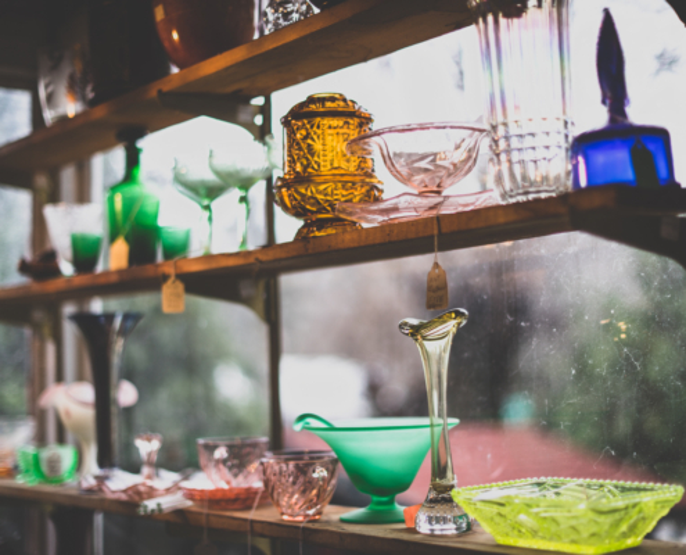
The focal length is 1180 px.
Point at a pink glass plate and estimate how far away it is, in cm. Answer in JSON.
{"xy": [413, 207], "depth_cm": 137.9}
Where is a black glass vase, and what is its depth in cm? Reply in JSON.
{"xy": [106, 372], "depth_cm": 189.1}
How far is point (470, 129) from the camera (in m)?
1.356
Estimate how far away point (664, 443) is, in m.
1.399
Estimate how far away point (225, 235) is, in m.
2.010
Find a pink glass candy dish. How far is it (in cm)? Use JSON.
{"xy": [420, 169], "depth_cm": 138.5}
